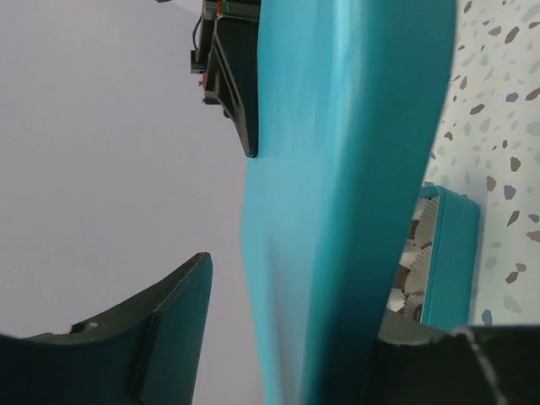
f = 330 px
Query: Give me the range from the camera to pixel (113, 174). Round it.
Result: Estimated at 67 cm.
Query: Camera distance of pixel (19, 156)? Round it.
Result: I'd say 61 cm.
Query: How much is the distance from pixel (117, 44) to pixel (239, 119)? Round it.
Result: About 66 cm apart.
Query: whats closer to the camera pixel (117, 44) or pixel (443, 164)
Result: Pixel (443, 164), it seems.
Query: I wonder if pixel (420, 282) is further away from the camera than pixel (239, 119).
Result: yes
